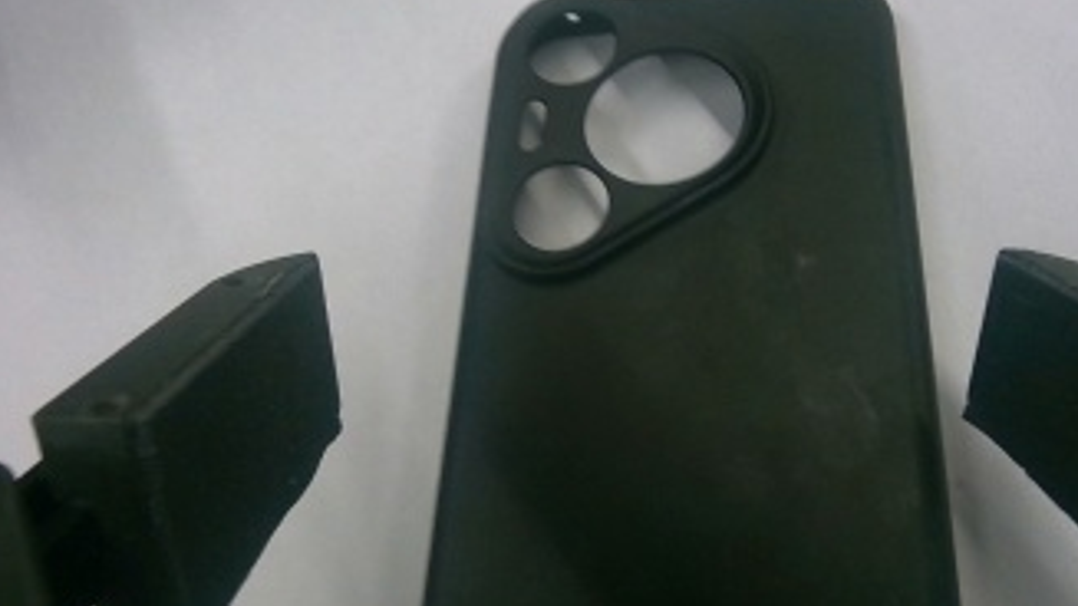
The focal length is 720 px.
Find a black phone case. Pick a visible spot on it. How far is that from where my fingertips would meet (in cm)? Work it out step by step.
Where the fingertips would meet: pixel (658, 354), depth ≈ 11.2 cm
Black phone case: pixel (693, 535), depth ≈ 9.9 cm
Ahead = object depth − fingertip depth = 9.9 − 11.2 = -1.3 cm
Right of the fingertips ≈ 0.4 cm
Down from the fingertips ≈ 2.4 cm
Straight-line distance = √(ahead² + right² + down²) = √((-1.3)² + 0.4² + 2.4²) = 2.8 cm
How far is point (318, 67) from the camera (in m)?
0.164
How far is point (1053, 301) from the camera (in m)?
0.076
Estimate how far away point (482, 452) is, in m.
0.111
